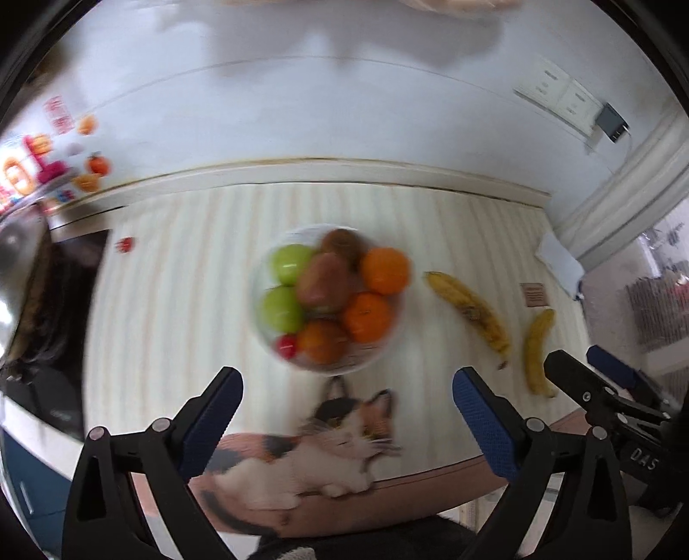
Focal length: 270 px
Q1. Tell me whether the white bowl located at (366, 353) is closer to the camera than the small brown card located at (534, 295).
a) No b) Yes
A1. b

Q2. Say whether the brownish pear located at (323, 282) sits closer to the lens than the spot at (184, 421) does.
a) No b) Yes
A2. a

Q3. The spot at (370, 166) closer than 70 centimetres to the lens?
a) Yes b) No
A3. a

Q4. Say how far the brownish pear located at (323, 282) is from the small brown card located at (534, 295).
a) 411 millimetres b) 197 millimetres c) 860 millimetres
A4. a

